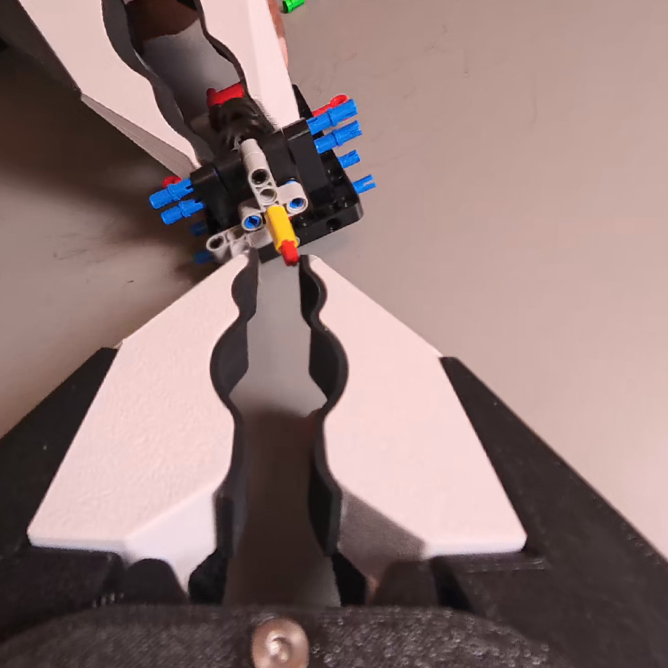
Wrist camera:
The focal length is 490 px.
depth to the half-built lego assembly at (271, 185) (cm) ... 15.0
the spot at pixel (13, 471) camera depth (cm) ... 6.8
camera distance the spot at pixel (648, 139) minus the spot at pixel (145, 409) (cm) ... 11.0
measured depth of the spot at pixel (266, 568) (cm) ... 14.8
